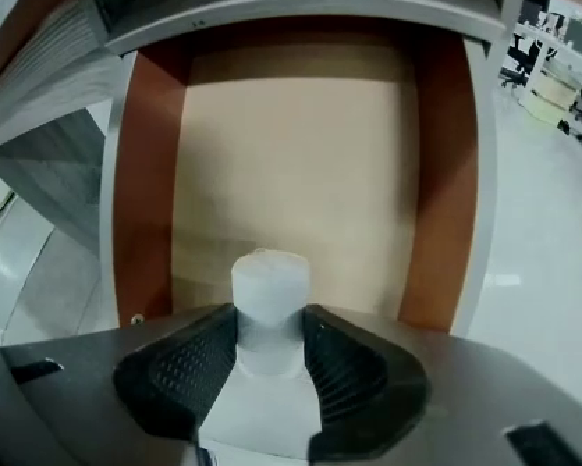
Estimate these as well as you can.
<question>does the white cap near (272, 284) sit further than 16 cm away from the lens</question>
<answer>Nope</answer>
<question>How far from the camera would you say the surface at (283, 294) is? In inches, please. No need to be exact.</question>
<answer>About 4 in</answer>
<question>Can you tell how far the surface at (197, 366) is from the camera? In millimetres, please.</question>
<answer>About 71 mm</answer>
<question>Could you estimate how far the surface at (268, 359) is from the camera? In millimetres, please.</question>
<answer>About 107 mm</answer>
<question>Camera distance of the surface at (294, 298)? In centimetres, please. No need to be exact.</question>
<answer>About 10 cm</answer>
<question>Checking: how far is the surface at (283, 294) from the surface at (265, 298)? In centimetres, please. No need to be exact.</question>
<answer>About 1 cm</answer>
